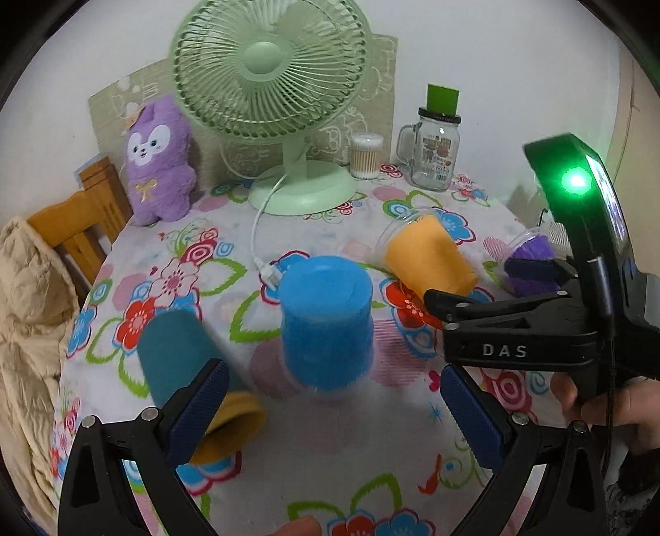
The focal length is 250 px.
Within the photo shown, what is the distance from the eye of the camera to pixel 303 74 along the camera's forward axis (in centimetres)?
17.9

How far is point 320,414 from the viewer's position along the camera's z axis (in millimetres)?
166

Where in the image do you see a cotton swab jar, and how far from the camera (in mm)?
(365, 157), 393 mm

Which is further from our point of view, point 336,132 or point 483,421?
point 336,132

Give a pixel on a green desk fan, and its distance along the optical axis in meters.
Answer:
[285,103], 0.203 meters

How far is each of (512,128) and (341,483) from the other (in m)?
0.789

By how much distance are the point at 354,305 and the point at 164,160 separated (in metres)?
0.377

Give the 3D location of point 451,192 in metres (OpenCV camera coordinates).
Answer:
(0.214, -0.172, 0.399)

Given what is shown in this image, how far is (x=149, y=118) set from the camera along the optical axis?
0.864 feet

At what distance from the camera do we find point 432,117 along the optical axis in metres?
0.307

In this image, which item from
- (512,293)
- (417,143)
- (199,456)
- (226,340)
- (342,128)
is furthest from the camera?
(342,128)

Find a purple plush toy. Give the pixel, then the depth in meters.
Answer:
(159, 161), 0.287 meters

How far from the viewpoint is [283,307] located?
135 millimetres

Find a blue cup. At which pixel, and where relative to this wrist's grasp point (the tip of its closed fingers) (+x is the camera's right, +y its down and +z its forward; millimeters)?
(326, 322), offset (-3, -18, -4)

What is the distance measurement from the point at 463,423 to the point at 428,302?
100mm

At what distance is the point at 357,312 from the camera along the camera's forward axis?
130 millimetres

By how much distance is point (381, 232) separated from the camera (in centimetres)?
30.8

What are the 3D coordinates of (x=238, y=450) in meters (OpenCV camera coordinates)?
(-0.067, 0.116, 0.144)

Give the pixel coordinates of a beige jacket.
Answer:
(29,313)

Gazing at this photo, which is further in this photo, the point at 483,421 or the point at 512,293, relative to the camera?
the point at 512,293

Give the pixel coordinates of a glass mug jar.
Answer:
[437,153]

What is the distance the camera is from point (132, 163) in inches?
10.89

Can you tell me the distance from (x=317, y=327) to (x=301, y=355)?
31 mm
